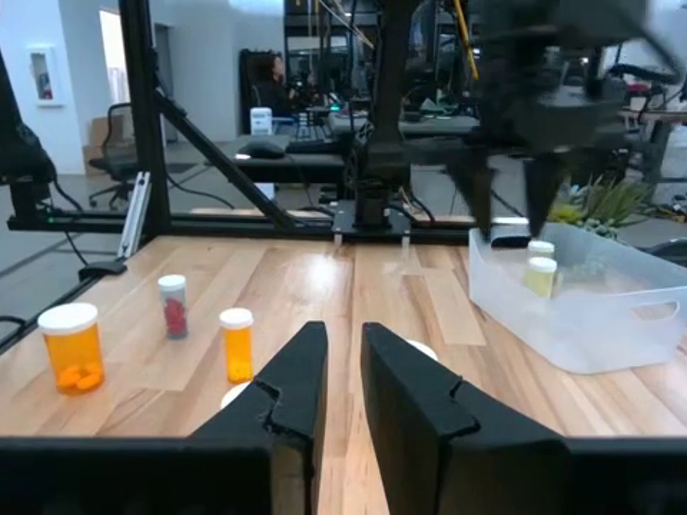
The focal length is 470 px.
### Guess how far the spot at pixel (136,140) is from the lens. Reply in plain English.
The distance between the lens and the spot at pixel (136,140) is 713 millimeters.

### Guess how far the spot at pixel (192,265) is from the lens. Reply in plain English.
The distance between the lens and the spot at pixel (192,265) is 648 millimeters.

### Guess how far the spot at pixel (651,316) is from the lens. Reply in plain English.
The distance between the lens and the spot at pixel (651,316) is 431 millimeters.

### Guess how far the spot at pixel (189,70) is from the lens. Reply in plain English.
The distance between the lens and the spot at pixel (189,70) is 4414 millimeters.

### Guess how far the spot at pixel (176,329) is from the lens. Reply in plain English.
The distance between the lens and the spot at pixel (176,329) is 457 millimeters.

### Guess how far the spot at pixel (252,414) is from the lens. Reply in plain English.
The distance between the lens and the spot at pixel (252,414) is 63 millimeters.

